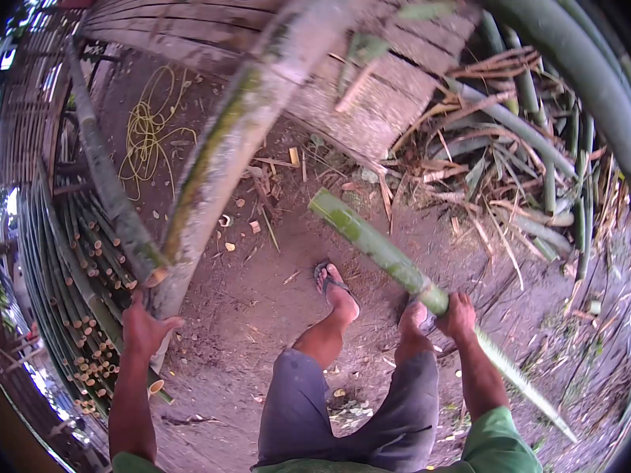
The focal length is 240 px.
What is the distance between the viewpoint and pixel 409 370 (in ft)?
1.433

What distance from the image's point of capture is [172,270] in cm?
28.5

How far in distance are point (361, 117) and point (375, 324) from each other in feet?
2.798

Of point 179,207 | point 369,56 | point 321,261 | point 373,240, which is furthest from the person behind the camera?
point 321,261

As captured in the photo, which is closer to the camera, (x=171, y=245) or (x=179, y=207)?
(x=179, y=207)

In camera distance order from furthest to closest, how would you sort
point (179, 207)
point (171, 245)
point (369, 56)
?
point (171, 245), point (179, 207), point (369, 56)

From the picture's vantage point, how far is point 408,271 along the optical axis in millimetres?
502

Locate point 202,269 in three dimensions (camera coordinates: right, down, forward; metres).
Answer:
(-0.534, 0.157, 1.060)

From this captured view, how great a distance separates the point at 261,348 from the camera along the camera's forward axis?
1.057m

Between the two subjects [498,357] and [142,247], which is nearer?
[142,247]

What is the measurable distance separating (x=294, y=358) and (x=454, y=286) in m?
0.615

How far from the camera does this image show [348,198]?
80.6cm

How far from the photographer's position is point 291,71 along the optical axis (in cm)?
17.3

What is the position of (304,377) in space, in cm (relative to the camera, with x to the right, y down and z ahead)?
(-2.2, 31.1, 47.1)

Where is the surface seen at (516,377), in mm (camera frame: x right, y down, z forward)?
(690, 479, 500)

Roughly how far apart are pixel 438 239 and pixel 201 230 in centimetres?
71.9

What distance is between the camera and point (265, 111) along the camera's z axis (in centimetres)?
19.5

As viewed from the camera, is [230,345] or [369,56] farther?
[230,345]

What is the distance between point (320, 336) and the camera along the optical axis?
63.1cm

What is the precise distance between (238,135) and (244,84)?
0.159 ft

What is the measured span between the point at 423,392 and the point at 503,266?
585 mm

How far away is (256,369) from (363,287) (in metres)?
0.704

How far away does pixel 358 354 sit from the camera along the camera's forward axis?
95.6 centimetres
